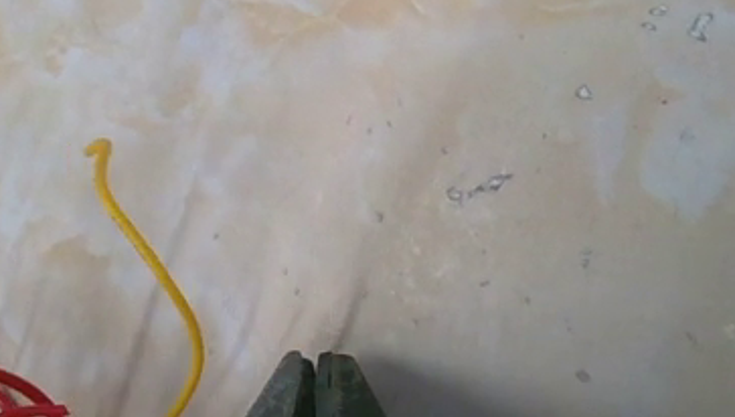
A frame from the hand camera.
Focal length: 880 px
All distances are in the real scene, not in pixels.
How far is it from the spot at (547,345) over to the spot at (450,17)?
58 millimetres

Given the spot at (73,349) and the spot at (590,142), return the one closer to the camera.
The spot at (590,142)

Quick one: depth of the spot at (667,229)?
128 millimetres

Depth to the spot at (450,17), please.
152 millimetres

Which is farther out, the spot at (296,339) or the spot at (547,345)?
The spot at (296,339)

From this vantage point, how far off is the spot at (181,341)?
173 millimetres

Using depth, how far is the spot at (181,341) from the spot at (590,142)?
88 millimetres

